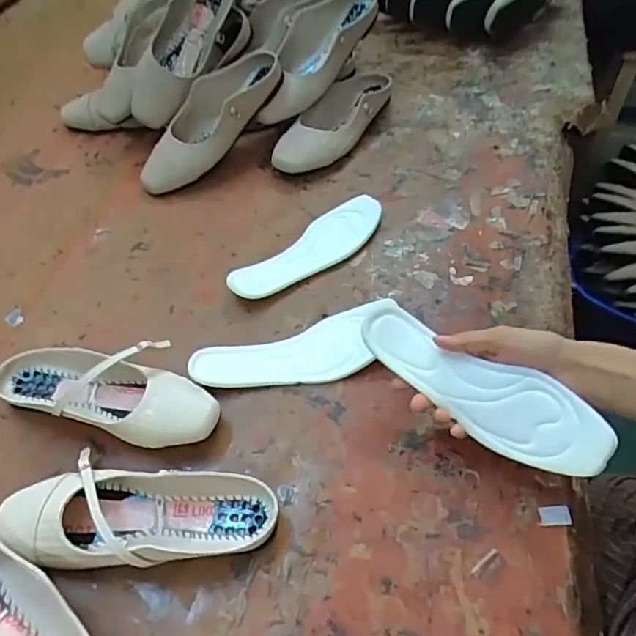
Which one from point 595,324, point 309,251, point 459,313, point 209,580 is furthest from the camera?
point 595,324

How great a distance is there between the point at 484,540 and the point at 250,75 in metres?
0.690

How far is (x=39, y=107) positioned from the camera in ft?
3.434

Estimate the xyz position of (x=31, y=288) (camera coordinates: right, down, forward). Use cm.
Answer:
(-35.9, -3.7, 68.5)

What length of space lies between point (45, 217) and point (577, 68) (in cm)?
82.6

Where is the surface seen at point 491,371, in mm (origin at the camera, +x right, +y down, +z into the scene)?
(147, 45, 462)

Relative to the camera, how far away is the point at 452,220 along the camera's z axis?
27.00 inches

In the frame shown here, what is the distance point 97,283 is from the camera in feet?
2.198

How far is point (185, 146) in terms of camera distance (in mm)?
758

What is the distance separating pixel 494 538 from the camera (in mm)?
447

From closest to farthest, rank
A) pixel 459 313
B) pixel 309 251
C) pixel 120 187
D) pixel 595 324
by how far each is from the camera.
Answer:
1. pixel 459 313
2. pixel 309 251
3. pixel 120 187
4. pixel 595 324

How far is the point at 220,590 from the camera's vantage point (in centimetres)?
43.6

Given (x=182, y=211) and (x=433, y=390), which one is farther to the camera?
(x=182, y=211)

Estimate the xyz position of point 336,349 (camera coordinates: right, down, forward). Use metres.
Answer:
(0.019, 0.033, 0.566)

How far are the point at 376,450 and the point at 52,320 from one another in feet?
1.339

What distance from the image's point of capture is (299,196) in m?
0.756

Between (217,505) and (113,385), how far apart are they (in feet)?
0.588

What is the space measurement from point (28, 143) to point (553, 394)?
0.922 m

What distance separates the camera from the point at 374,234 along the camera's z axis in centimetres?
68.7

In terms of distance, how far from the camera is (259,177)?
781mm

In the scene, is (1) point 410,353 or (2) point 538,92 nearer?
(1) point 410,353

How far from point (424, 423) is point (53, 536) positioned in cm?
33.0

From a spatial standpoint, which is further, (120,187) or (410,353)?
(120,187)
